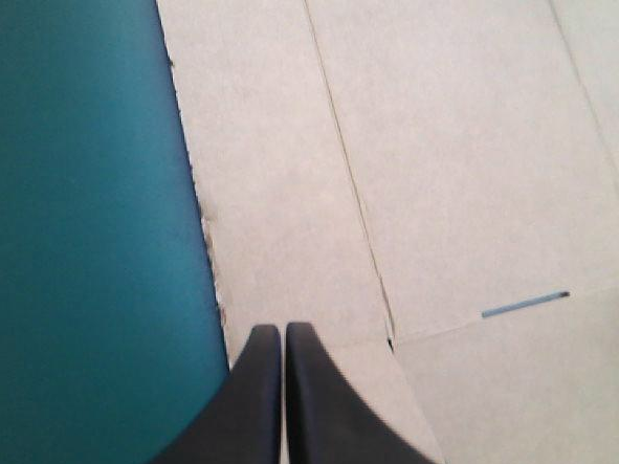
the teal-green cover near <87, 353> L/R:
left
end effector to the teal-green cover near <87, 353> axial (centimeters):
15.3
